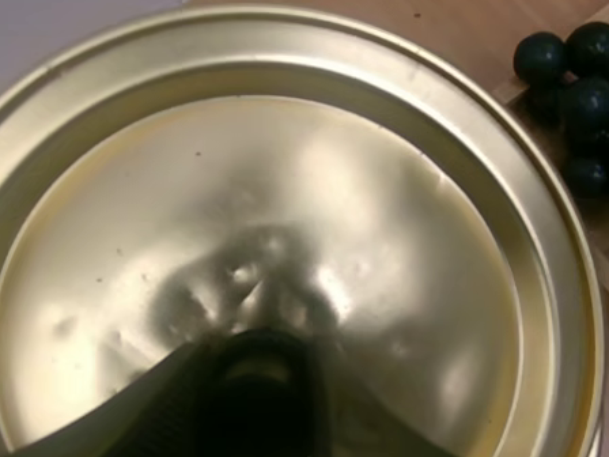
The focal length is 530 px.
In this picture, how far from the camera is point (22, 212)?
A. 0.15 meters B. 0.10 meters
A
Depth estimate for point (427, 144), please.
A. 0.16 meters B. 0.26 meters
A
Depth of point (26, 180) from the viewer?
A. 0.27 meters B. 0.46 meters C. 0.15 meters
C
